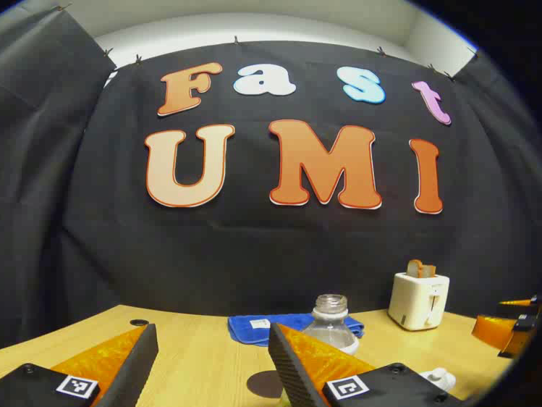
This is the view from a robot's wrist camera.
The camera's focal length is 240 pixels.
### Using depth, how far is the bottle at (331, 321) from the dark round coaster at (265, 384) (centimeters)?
about 27.1 centimeters

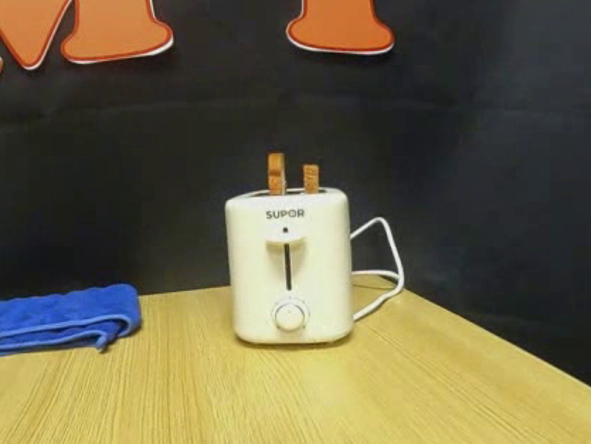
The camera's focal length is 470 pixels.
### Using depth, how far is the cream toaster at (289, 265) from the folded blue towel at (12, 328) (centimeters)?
about 34.4 centimeters

